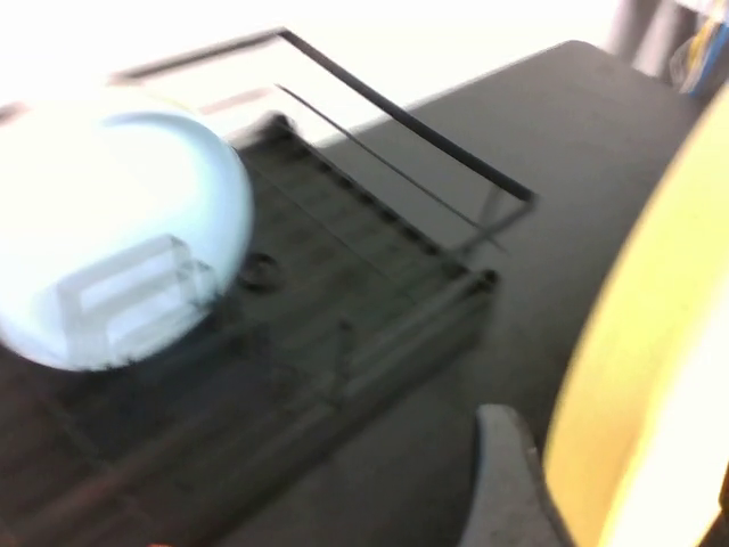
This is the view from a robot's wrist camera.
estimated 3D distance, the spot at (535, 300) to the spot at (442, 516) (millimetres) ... 252
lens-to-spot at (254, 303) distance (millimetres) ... 611
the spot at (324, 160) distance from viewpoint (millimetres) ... 778
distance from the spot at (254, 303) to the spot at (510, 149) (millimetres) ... 415
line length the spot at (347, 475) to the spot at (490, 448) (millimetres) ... 430
